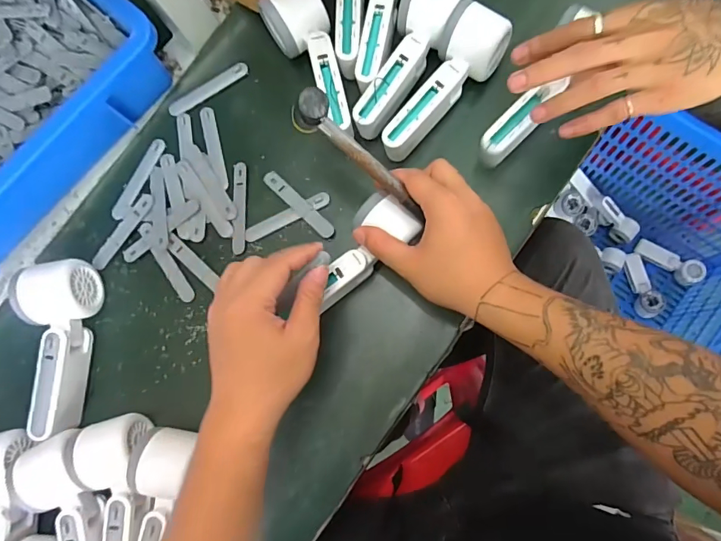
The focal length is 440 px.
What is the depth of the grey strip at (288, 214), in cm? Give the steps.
Edges: (245, 238), (330, 196)
Real span ≈ 9.8 cm
Apparent span = √((330 − 245)² + (238 − 196)²) = 95 px
Depth = focal length × real span ÷ apparent span = 440 × 9.8 ÷ 95 = 45.4 cm
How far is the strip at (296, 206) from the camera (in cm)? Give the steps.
Edges: (266, 173), (332, 236)
Real span ≈ 9.4 cm
Apparent span = √((332 − 266)² + (236 − 173)²) = 91 px
Depth = focal length × real span ÷ apparent span = 440 × 9.4 ÷ 91 = 45.5 cm
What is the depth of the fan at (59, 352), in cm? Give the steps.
Edges: (51, 261), (73, 428)
Real span ≈ 16.3 cm
Apparent span = √((73 − 51)² + (428 − 261)²) = 168 px
Depth = focal length × real span ÷ apparent span = 440 × 16.3 ÷ 168 = 42.7 cm
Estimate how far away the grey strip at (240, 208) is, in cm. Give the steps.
Edges: (240, 162), (238, 255)
Real span ≈ 9.9 cm
Apparent span = √((240 − 238)² + (255 − 162)²) = 93 px
Depth = focal length × real span ÷ apparent span = 440 × 9.9 ÷ 93 = 46.8 cm
